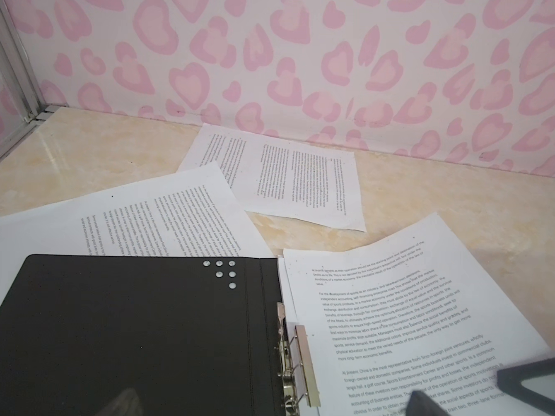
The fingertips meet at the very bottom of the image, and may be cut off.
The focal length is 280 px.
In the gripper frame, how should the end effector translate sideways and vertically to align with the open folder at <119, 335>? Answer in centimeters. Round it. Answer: 14 to the left / 10 down
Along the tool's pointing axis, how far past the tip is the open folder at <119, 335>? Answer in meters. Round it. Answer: 0.14
